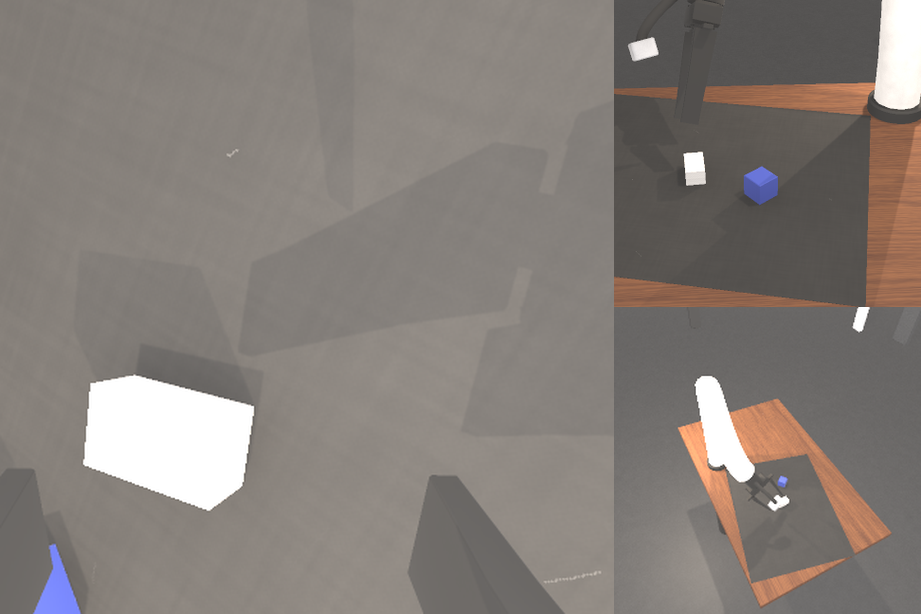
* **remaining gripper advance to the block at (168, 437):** 0.05 m
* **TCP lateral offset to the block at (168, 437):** Left: 0.02 m
